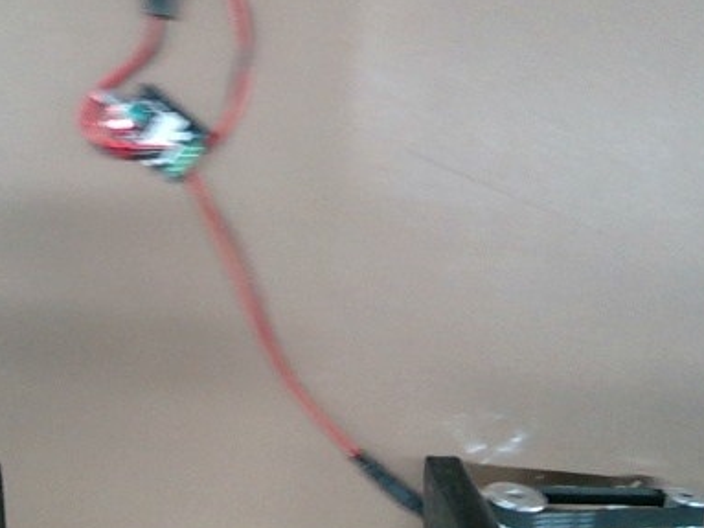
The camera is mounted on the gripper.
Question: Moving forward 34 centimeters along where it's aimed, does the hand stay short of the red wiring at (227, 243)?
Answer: No.

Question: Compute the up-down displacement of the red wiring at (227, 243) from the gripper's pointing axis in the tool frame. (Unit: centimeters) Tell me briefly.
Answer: Approximately 1.9 centimeters up.

